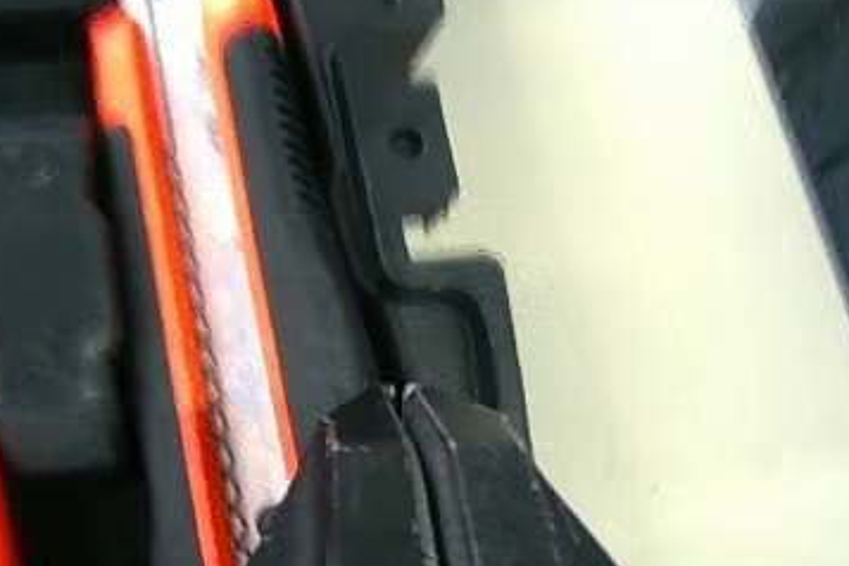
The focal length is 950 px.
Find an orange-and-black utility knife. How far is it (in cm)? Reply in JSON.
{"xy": [243, 284], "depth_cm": 12.5}
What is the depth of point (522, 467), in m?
0.075
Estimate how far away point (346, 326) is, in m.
0.123
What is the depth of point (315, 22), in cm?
13.4
